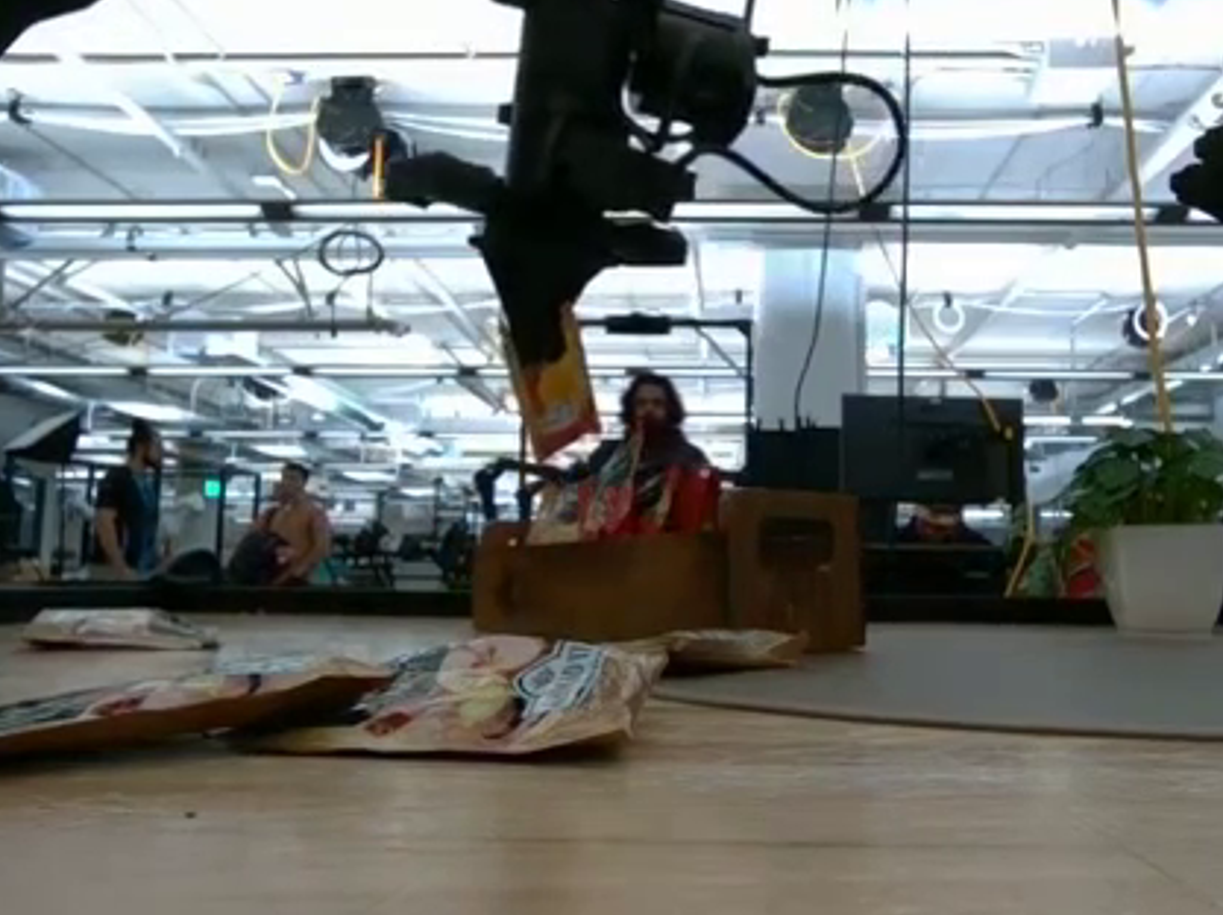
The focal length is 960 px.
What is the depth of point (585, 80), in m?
0.517
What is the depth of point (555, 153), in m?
0.497
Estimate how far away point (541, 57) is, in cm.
51.3
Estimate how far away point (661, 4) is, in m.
0.536
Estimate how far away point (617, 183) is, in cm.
47.6
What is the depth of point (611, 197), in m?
0.478
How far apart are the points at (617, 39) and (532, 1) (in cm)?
4.9
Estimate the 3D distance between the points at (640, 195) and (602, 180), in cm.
2.2
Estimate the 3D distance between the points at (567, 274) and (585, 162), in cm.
7.1
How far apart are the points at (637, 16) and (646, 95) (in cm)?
4.2
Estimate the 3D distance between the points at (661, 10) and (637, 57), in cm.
2.8
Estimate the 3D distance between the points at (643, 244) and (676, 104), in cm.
8.6
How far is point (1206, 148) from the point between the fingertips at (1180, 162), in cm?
2.1
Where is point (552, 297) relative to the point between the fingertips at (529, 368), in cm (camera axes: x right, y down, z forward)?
1.4, -3.9, -0.4
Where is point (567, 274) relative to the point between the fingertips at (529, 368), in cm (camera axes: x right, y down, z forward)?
2.3, -5.2, -0.8
